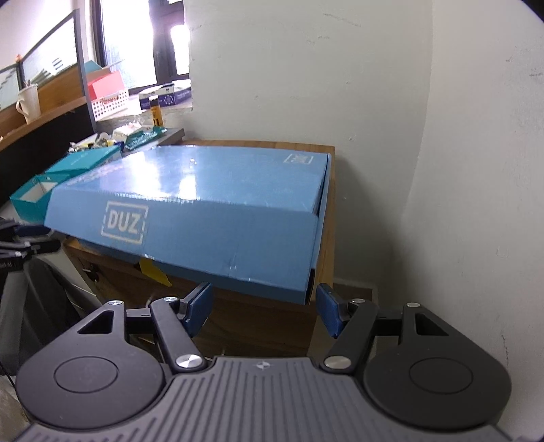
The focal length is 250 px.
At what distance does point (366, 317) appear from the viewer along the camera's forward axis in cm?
7.8

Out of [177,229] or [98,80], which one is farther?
[98,80]

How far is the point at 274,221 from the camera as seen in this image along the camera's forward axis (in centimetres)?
16.8

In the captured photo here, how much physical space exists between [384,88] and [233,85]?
1.144ft

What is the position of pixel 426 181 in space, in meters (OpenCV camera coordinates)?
(0.339, -0.102, 0.448)

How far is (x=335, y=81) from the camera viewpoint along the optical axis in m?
0.464

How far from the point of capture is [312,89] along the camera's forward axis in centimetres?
49.0

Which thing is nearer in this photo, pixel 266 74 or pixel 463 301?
pixel 463 301

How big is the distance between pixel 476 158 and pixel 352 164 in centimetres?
33.9

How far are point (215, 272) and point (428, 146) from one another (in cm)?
50.7

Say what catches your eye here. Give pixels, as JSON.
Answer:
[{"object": "worktop", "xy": [328, 218]}]

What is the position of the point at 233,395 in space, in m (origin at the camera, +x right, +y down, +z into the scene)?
(-0.007, 0.036, 0.045)

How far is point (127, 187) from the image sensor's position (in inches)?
8.62

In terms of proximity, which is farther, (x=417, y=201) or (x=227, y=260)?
(x=417, y=201)

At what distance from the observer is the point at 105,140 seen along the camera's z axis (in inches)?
17.60

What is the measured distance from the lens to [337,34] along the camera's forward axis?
1.298 feet

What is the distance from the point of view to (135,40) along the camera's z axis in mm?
1326

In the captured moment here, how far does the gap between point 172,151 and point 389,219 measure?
553 millimetres
